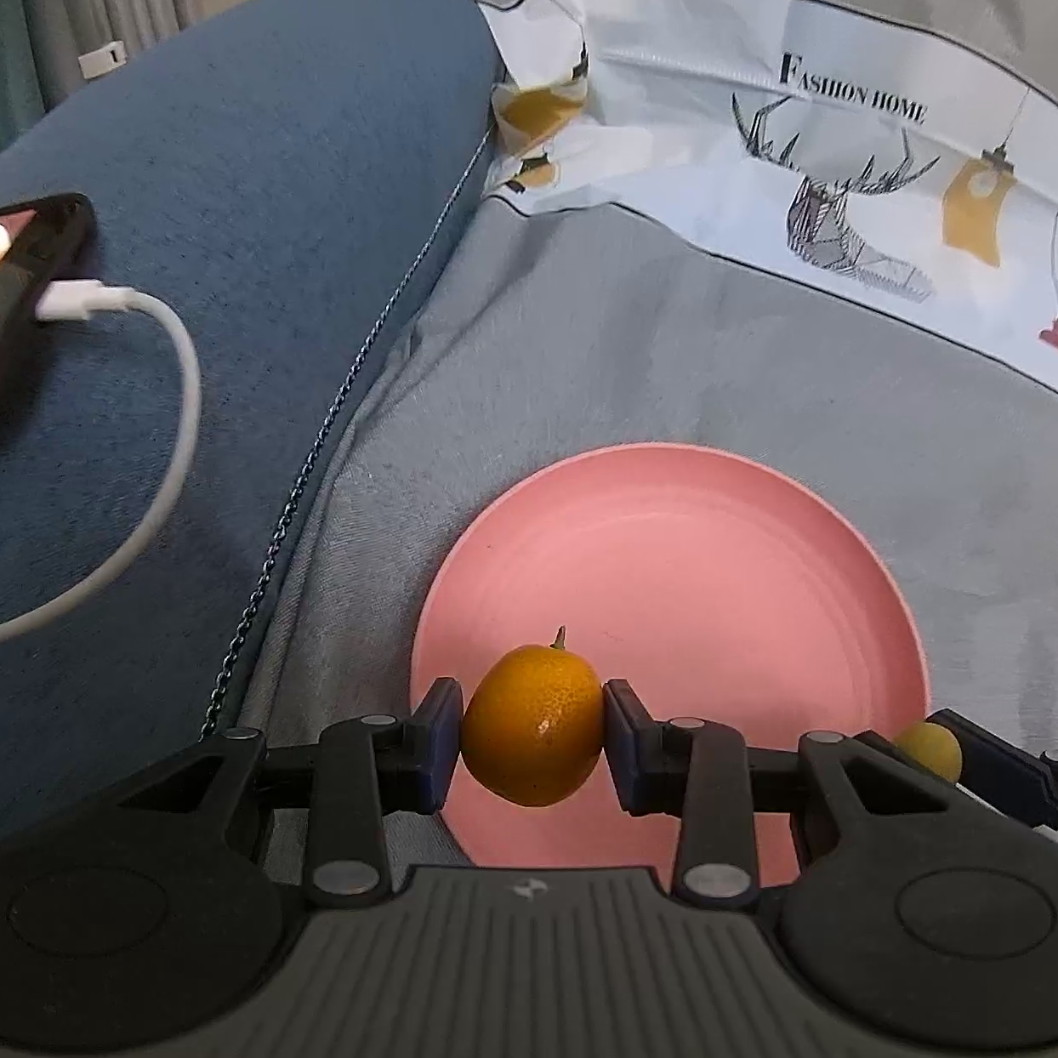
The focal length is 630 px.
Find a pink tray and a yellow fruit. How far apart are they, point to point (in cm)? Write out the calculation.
Pink tray: at (701, 576), depth ≈ 24.5 cm
Yellow fruit: at (535, 714), depth ≈ 13.1 cm
Gap in the image plane ≈ 6.9 cm
Depth gap = 24.5 − 13.1 = 11.4 cm
Straight-line distance = √(gap in the image plane² + depth gap²) = √(6.9² + 11.4²) = 13.3 cm
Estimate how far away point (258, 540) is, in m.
0.20
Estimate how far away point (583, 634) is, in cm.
23.1
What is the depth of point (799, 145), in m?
0.39
